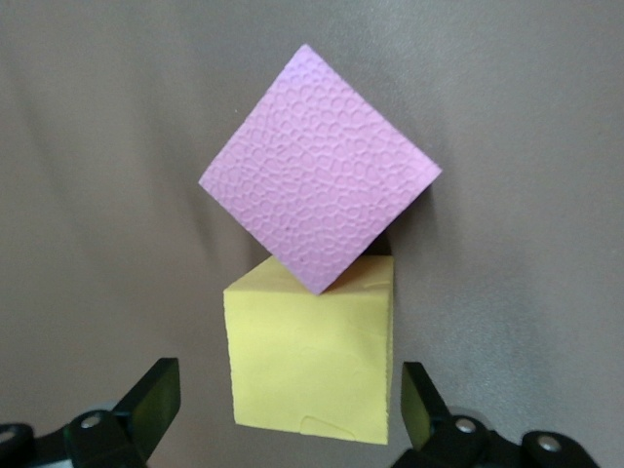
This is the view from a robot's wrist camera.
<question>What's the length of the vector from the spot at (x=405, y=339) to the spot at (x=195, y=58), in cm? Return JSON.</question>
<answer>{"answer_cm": 18.1}</answer>
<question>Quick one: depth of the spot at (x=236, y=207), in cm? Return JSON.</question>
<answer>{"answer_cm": 13.6}</answer>
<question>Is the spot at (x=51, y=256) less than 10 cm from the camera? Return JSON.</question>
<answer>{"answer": false}</answer>
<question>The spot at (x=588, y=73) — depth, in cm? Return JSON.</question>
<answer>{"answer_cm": 15.6}</answer>
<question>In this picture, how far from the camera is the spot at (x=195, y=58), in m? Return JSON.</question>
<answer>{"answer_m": 0.192}</answer>
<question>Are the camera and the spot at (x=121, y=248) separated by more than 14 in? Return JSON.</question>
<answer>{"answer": false}</answer>
